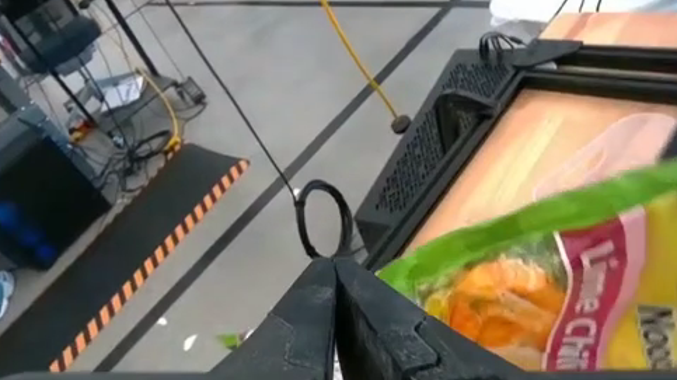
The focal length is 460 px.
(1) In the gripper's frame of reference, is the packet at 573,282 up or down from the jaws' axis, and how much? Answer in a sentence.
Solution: Shift 0.8cm down to line up.
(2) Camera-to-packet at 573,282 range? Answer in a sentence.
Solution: It's about 12.4cm away.
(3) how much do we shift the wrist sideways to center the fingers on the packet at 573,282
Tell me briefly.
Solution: 6.6cm to the right, more or less.
